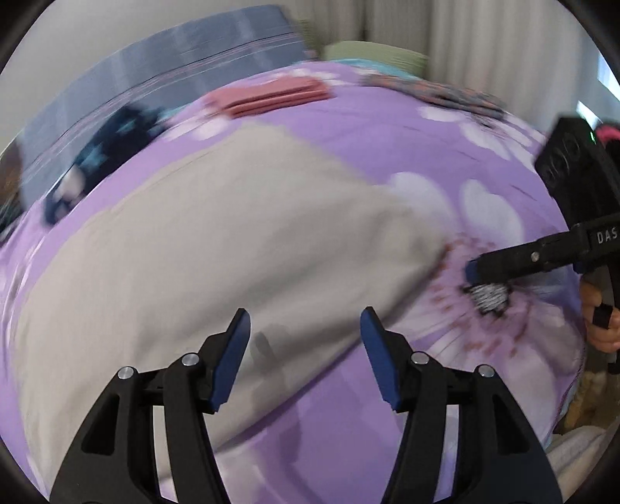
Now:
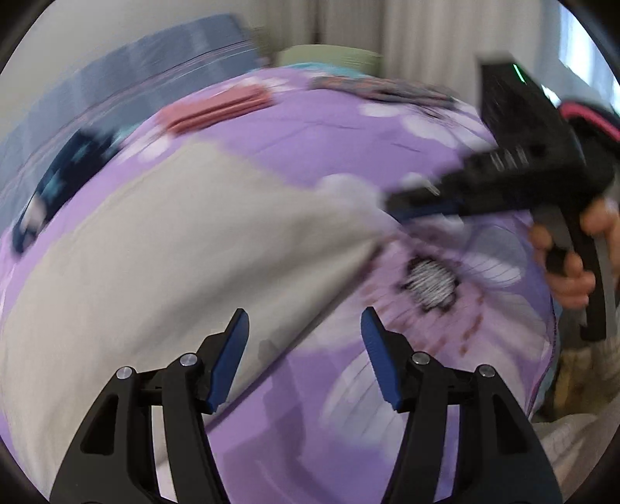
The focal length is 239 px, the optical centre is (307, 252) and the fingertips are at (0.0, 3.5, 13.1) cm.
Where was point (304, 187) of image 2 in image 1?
[375, 182]
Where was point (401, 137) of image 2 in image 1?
[461, 143]
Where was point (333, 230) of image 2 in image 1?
[406, 228]
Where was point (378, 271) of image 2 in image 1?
[445, 271]
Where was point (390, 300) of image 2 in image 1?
[454, 300]
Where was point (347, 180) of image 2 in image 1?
[416, 180]
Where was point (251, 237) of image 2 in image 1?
[318, 227]
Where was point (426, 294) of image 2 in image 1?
[485, 298]
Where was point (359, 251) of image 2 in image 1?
[429, 250]
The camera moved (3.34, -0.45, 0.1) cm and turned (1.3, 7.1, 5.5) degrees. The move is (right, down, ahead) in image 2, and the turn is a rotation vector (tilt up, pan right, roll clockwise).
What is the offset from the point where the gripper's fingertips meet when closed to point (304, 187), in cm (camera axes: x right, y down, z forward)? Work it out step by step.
Match in image 1: (375, 182)
Lens distortion: too large to triangulate
Estimated depth ≈ 21.7 cm
Right of the camera = (x − centre x) × depth / focal length = (304 − 307) × 21.7 / 239 = -0.3 cm
Down from the camera = (y − centre y) × depth / focal length = (187 − 252) × 21.7 / 239 = -5.9 cm
From the fingertips = (right, down, depth) − fingertips = (-0.3, -5.9, 21.7) − (0.0, 3.5, 13.1) = (-0.3, -9.4, 8.6) cm
If I closed now, would that point be between the fingertips? no
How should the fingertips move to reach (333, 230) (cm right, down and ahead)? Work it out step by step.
Match in image 1: (406, 228)
Lens distortion: too large to triangulate
Estimated depth ≈ 18.1 cm
Right of the camera = (x − centre x) × depth / focal length = (333 − 307) × 18.1 / 239 = 2.0 cm
Down from the camera = (y − centre y) × depth / focal length = (230 − 252) × 18.1 / 239 = -1.7 cm
From the fingertips = (right, down, depth) − fingertips = (2.0, -1.7, 18.1) − (0.0, 3.5, 13.1) = (2.0, -5.2, 5.0) cm
If I closed now, would that point be between the fingertips? no
